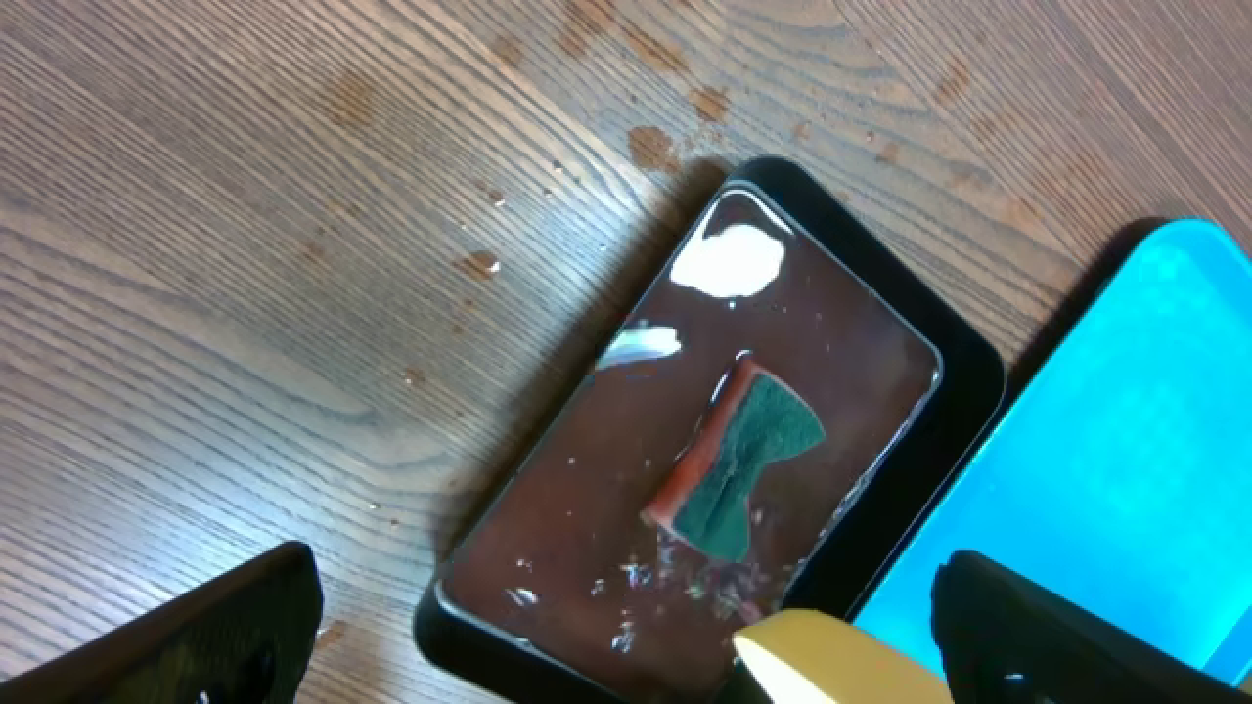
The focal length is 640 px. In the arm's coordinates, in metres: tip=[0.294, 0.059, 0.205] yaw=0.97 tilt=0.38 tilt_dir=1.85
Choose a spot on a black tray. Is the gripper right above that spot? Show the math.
Black tray: at (861, 333)
Going straight down, the gripper lands at: (514, 351)
Offset right in the image ≈ 0.182 m
Offset up in the image ≈ 0.005 m
Image right, in the arm's axes = (cos(yaw), sin(yaw)) = (cos(0.97), sin(0.97)) = (0.565, 0.825)
Image up, in the arm's axes = (-sin(yaw), cos(yaw)) = (-0.825, 0.565)
Move = offset right × image right + offset up × image up = 0.182 × (0.565, 0.825) + 0.005 × (-0.825, 0.565) = (0.099, 0.153) m
Goal = tip + move = (0.294, 0.059) + (0.099, 0.153) = (0.393, 0.212) m
Distance to move = √(0.099² + 0.153²) = 0.182 m
Lined up (within 0.02 m)? 0.182 ≥ 0.02, so no
